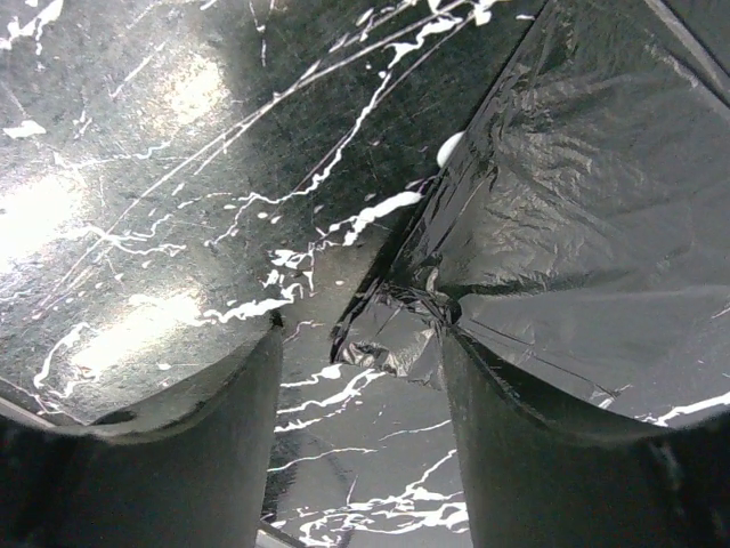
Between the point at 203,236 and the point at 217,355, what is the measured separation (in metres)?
0.050

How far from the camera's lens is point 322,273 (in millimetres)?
136

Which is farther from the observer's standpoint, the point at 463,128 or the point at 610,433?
the point at 463,128

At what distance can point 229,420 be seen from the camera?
8.5 cm

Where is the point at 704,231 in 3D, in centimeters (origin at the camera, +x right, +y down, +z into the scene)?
(10.0, -1.4, 13.2)

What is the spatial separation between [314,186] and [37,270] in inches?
3.44

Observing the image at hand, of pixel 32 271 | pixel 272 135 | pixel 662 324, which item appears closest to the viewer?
pixel 272 135

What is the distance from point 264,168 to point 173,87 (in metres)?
0.027

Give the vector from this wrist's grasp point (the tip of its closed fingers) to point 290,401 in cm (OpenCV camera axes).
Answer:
(-2.9, 2.9, 2.7)

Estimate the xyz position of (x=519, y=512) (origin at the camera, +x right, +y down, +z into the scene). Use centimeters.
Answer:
(2.5, 3.8, 7.3)

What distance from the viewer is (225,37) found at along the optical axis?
94mm

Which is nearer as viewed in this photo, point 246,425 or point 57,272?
point 246,425

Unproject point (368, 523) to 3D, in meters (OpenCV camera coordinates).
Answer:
(0.000, 0.139, 0.253)

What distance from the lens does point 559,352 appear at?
0.165 m

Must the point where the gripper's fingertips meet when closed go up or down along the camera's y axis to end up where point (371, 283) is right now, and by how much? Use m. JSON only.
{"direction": "up", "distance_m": 0.018}

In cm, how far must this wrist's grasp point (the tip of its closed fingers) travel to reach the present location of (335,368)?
2.3

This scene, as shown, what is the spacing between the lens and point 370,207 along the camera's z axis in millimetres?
122

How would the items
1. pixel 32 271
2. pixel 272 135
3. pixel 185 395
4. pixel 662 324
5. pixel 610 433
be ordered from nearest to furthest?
pixel 610 433 < pixel 185 395 < pixel 272 135 < pixel 32 271 < pixel 662 324

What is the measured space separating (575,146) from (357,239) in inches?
2.45

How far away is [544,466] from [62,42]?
12.1 cm

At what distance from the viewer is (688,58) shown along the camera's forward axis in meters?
0.101

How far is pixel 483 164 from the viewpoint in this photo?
0.115 m

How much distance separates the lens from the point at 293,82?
0.330ft

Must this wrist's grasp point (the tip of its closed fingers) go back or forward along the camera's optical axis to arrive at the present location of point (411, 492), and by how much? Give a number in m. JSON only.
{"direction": "forward", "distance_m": 0.081}

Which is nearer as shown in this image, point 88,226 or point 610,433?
point 610,433

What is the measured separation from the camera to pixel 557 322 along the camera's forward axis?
0.154 m

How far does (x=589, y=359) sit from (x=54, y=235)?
0.596 feet
